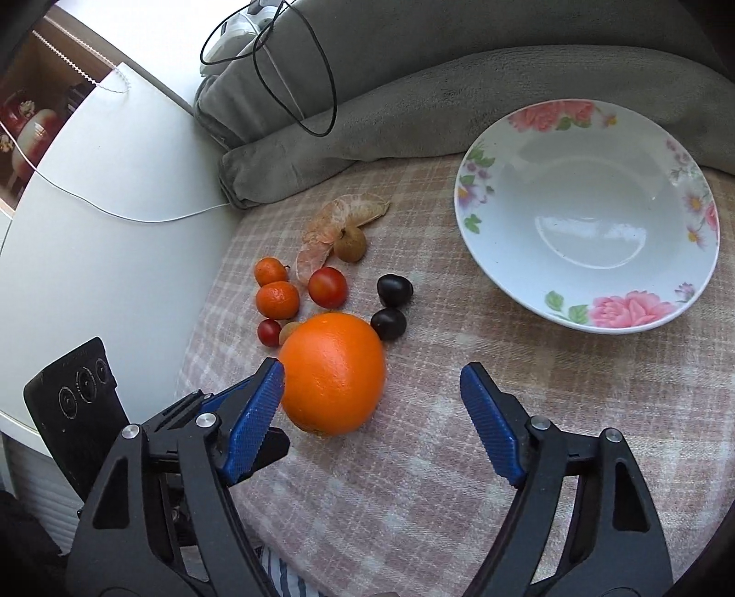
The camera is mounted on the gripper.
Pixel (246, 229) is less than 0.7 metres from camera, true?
Yes.
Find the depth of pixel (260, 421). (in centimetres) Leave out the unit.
8.5
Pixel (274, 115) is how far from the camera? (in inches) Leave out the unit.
12.6
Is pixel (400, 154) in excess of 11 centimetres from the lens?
Yes.
